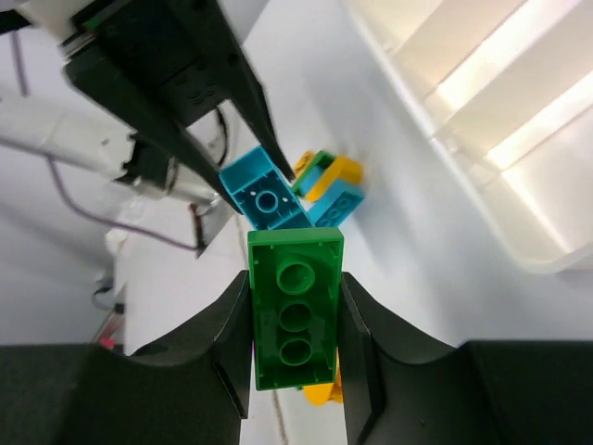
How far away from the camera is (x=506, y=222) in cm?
18.4

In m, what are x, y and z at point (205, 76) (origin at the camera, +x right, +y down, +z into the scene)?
(-0.061, -0.094, 0.226)

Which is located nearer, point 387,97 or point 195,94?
point 195,94

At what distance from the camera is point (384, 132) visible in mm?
374

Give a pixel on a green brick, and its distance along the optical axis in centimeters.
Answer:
[296, 321], 13.4 centimeters

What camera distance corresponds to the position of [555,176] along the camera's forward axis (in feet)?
0.79

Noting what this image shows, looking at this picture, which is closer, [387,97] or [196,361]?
[196,361]

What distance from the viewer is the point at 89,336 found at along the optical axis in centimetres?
141.9

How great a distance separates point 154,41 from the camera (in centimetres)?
18.9

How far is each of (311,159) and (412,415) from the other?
1.207 ft

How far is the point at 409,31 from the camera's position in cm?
36.0

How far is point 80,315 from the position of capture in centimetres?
135.3

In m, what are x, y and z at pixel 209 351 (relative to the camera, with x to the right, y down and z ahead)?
(-0.018, 0.025, 0.072)

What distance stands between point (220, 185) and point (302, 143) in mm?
272

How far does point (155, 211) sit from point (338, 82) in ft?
2.00

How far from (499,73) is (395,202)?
0.483ft

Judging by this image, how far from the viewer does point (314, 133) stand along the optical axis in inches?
18.30

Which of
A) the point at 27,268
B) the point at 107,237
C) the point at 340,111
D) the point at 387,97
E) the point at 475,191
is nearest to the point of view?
the point at 475,191
